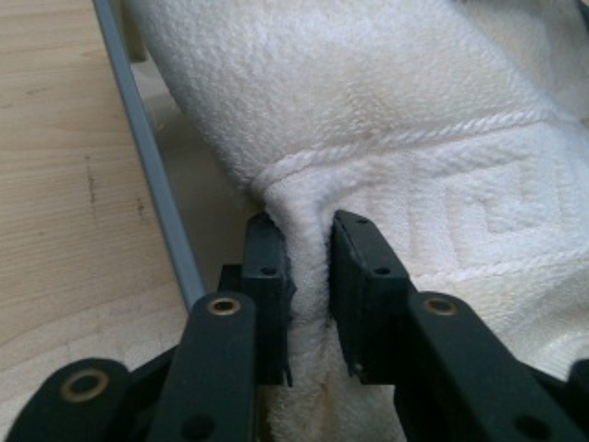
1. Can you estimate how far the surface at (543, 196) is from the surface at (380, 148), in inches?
2.2 in
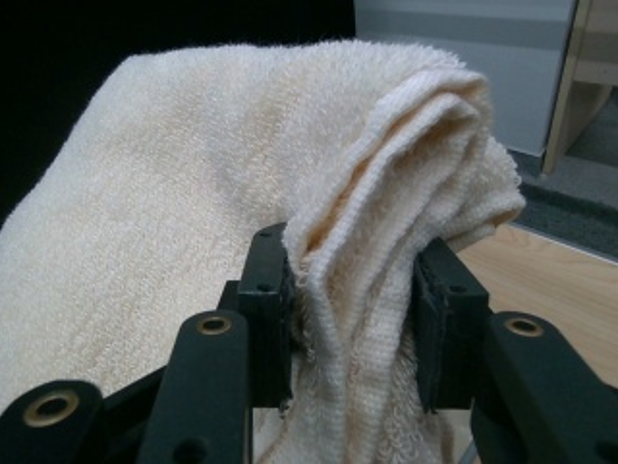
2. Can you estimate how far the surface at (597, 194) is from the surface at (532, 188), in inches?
6.9 in
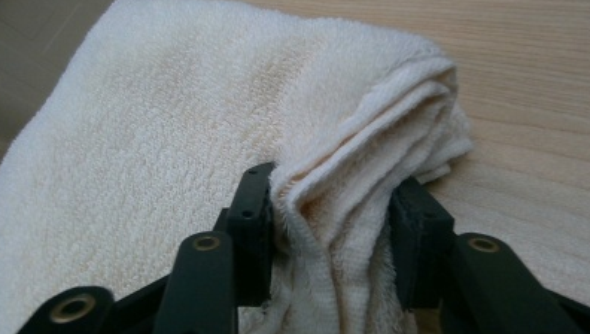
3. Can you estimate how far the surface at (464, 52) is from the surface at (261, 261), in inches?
4.4 in
